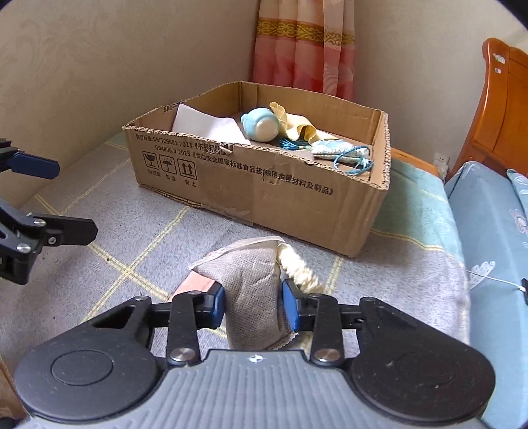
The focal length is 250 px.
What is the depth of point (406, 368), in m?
0.045
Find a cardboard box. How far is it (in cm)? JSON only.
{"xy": [264, 188], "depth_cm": 19.3}
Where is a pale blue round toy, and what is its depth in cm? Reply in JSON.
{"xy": [259, 125], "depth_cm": 28.9}
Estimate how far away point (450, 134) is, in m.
0.853
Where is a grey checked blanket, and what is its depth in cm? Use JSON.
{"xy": [132, 231], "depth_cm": 22.3}
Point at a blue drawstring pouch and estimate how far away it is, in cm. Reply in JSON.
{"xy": [337, 150], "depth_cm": 27.6}
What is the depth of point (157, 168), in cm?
23.3
